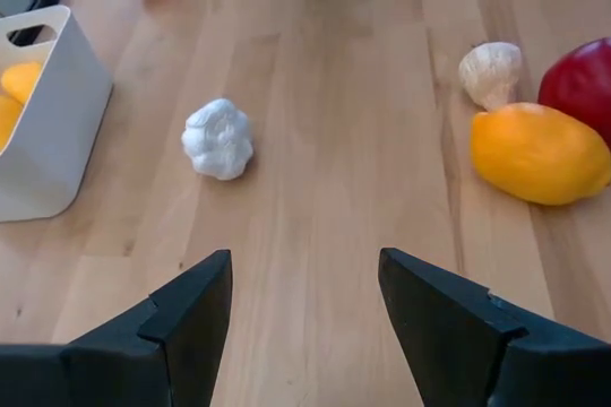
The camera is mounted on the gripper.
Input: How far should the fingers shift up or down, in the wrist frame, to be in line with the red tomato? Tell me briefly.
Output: Approximately 5.1 cm up.
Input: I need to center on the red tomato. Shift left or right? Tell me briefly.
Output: Looks like right.
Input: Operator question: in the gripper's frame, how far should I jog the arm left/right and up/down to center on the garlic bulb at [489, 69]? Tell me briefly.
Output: Move 14.4 cm right and 5.9 cm up.
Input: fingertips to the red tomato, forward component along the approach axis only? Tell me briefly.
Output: The red tomato: 13.3 cm.
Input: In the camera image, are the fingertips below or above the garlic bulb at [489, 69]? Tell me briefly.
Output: The fingertips appear below the garlic bulb at [489, 69] in the camera image.
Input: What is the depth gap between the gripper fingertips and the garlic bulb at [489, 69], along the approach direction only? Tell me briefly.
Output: Estimated 17.8 cm.
